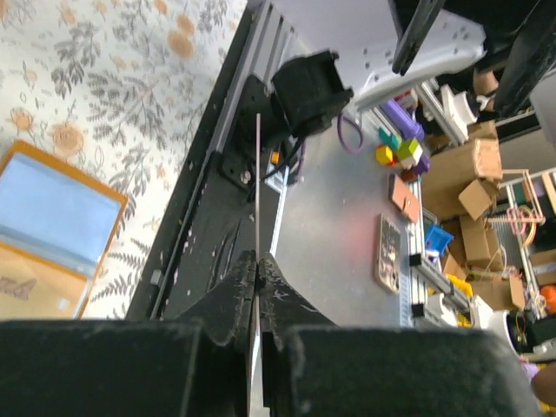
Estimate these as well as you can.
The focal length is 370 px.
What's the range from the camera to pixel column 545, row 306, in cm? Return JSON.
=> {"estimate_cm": 329.6}
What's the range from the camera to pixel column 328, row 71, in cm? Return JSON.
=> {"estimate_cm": 42.5}
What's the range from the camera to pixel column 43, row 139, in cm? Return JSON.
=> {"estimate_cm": 31.8}
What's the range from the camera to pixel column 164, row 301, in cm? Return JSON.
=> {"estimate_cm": 35.9}
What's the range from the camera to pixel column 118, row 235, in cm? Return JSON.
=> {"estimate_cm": 34.3}
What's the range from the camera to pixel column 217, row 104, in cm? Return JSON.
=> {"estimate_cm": 50.4}
